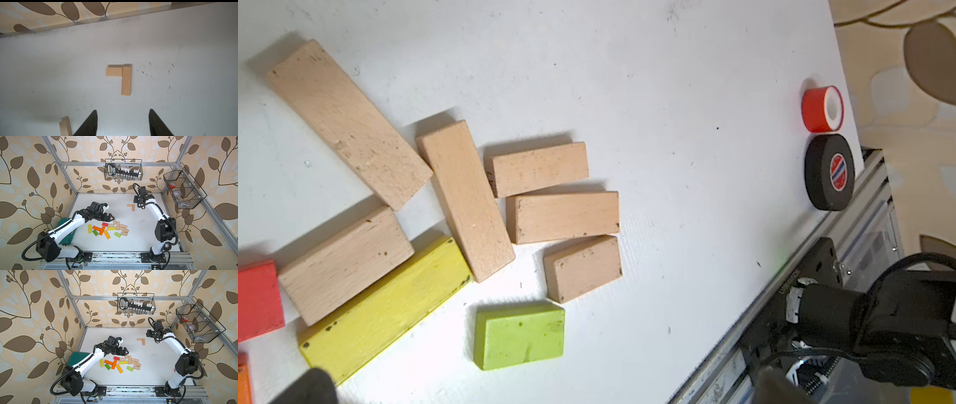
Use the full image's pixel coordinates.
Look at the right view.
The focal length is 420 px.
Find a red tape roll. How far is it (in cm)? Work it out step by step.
Location: (821, 108)
Edges: (819, 88), (826, 132)
Size in the image = √((826 − 819)² + (132 − 88)²) = 45 px
Actual size ≈ 4.9 cm
Distance from the camera = focal length × actual size ÷ size in the image = 420 × 4.9 ÷ 45 = 45.7 cm
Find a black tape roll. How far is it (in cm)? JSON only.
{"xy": [829, 173], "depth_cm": 48.7}
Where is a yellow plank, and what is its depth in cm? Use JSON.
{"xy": [389, 306], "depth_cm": 22.6}
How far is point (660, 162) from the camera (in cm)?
36.0
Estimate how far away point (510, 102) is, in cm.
28.3
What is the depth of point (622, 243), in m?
0.333
